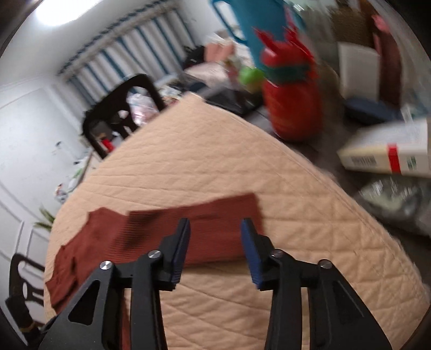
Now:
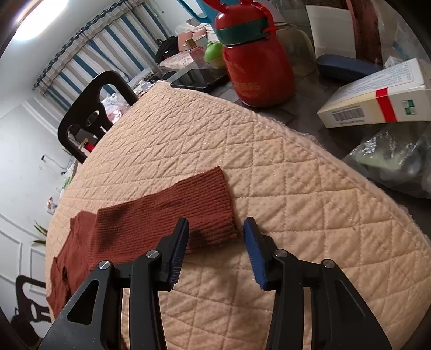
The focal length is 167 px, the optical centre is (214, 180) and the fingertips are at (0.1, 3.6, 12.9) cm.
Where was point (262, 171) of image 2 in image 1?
[288, 199]
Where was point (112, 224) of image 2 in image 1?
[142, 227]
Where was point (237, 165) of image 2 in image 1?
[268, 192]
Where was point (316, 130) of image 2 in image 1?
[335, 168]
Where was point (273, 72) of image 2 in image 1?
[306, 111]
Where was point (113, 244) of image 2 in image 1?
[140, 245]
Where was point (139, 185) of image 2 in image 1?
[171, 195]
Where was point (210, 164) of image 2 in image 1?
[244, 187]
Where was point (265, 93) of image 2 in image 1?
[297, 129]
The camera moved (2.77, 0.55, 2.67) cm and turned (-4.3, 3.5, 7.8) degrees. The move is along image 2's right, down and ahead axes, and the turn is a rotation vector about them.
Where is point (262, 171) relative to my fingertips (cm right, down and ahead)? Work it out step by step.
Same point in image 1: (288, 199)
Lens distortion: too large to triangulate
Estimated depth ≈ 14.1 cm
Right of the camera ≈ 4.2 cm
Down from the camera ≈ -0.8 cm
Offset = (right, down, depth) - fingertips = (4.2, -0.8, 14.1) - (0.1, 3.6, 12.9) = (4.1, -4.4, 1.2) cm
Would closing now pinch that exact spot? no
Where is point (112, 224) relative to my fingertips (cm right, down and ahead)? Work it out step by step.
Same point in image 1: (142, 227)
Lens distortion: too large to triangulate
Estimated depth ≈ 17.6 cm
Right of the camera ≈ -12.8 cm
Down from the camera ≈ 5.5 cm
Offset = (right, down, depth) - fingertips = (-12.8, 5.5, 17.6) - (0.1, 3.6, 12.9) = (-12.9, 1.9, 4.7) cm
Would closing now pinch that exact spot? no
